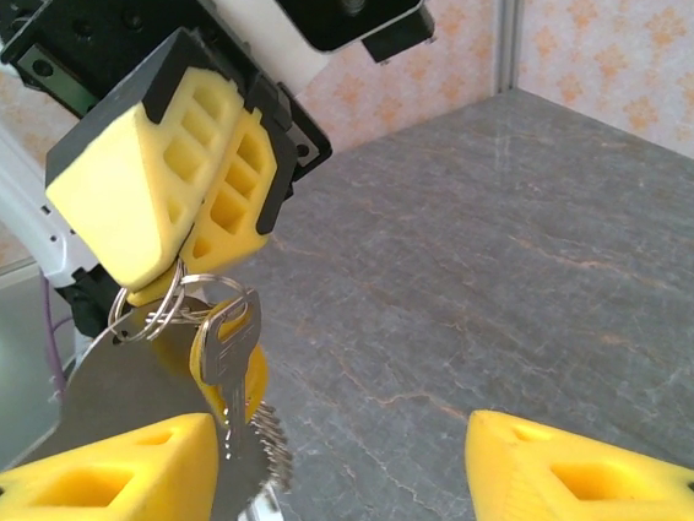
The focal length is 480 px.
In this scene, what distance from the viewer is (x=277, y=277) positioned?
0.634 m

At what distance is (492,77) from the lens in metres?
0.960

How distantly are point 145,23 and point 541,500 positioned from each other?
0.154 metres

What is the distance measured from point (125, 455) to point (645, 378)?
0.494 metres

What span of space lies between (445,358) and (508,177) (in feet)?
1.154

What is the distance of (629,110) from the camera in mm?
754

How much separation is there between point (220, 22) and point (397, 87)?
2.583ft

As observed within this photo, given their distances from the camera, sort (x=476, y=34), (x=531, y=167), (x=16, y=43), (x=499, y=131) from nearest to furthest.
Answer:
(x=16, y=43)
(x=531, y=167)
(x=499, y=131)
(x=476, y=34)

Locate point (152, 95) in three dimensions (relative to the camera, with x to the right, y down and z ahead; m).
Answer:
(-0.046, -0.040, 0.113)

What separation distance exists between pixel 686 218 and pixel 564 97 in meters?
0.358

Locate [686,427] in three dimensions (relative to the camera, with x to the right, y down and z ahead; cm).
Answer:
(28.8, 14.2, 41.0)

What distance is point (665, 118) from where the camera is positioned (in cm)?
70.6

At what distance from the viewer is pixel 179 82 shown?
121mm

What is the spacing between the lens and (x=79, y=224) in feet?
0.366

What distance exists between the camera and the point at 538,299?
538mm

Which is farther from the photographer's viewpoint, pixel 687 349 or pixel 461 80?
pixel 461 80

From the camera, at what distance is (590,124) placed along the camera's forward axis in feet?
2.637

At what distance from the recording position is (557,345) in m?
0.490

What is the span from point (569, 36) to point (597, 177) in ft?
0.924

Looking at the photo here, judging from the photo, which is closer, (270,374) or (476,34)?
(270,374)

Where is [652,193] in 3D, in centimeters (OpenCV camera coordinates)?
(41.2, -9.1, 64.6)

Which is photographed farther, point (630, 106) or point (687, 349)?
point (630, 106)

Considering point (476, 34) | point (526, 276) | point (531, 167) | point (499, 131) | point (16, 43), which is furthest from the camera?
point (476, 34)
